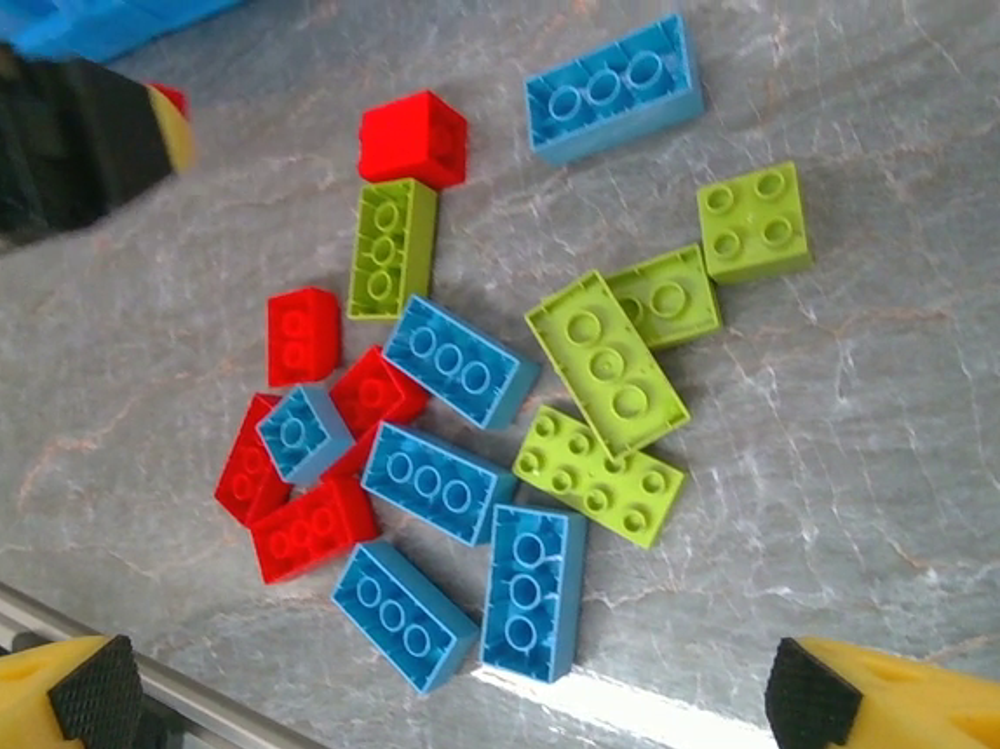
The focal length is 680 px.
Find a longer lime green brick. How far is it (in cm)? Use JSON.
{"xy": [626, 495], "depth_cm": 25.5}
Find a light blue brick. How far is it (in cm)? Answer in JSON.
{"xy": [385, 596], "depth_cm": 30.1}
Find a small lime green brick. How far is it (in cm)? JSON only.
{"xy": [753, 225], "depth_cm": 22.7}
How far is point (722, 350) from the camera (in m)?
0.249
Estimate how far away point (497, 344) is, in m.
0.278
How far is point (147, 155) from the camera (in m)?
0.279
